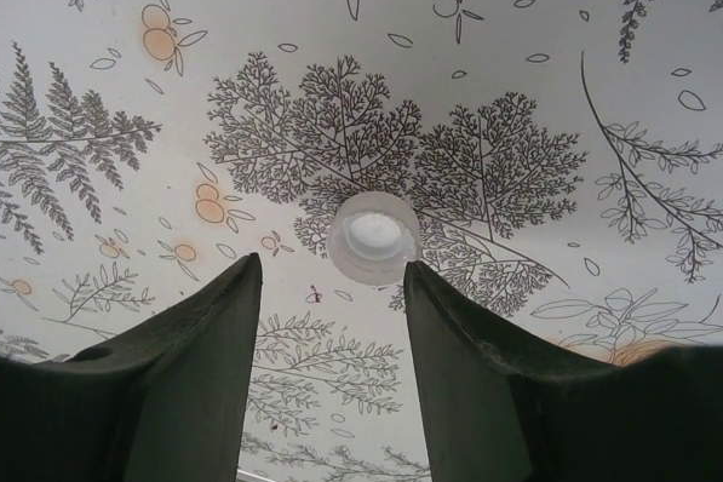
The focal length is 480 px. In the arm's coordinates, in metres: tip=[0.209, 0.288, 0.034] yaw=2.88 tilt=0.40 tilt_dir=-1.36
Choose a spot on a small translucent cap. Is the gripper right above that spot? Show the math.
Small translucent cap: at (374, 229)
Spot straight below the gripper: (343, 234)
Offset right in the image ≈ 0.011 m
Offset up in the image ≈ 0.003 m
Image right, in the arm's axes = (cos(yaw), sin(yaw)) = (cos(2.88), sin(2.88)) = (-0.966, 0.259)
Image up, in the arm's axes = (-sin(yaw), cos(yaw)) = (-0.259, -0.966)
Move = offset right × image right + offset up × image up = 0.011 × (-0.966, 0.259) + 0.003 × (-0.259, -0.966) = (-0.011, 0.000) m
New position = tip + move = (0.209, 0.288) + (-0.011, 0.000) = (0.198, 0.288) m
Length of the move = √((-0.011)² + 0.000²) = 0.011 m
Lined up (within 0.02 m)? 0.011 < 0.02, so yes
